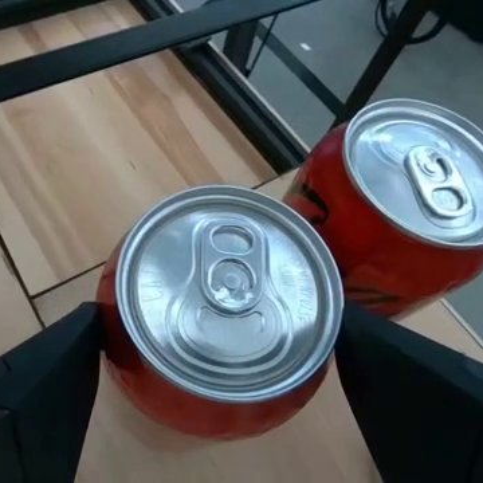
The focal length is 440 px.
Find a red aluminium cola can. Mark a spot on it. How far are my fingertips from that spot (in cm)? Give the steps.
Where the fingertips would meet: pixel (224, 317), depth ≈ 10.9 cm
Red aluminium cola can: pixel (404, 192), depth ≈ 12.3 cm
Ahead = object depth − fingertip depth = 12.3 − 10.9 = 1.4 cm
Right of the fingertips ≈ 5.3 cm
Down from the fingertips ≈ -3.3 cm
Distance = √(ahead² + right² + down²) = √(1.4² + 5.3² + (-3.3)²) = 6.4 cm
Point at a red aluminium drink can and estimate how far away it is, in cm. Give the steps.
Position in the image: (219, 297)
Opposite edges: (181, 431), (253, 192)
Size in pixels = √((253 − 181)² + (431 − 192)²) = 250 px
Real size ≈ 6.1 cm
Distance = focal length × real size ÷ size in pixels = 440 × 6.1 ÷ 250 = 10.7 cm
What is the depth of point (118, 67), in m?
0.362
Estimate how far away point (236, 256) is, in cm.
10.3
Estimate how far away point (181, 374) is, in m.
0.091
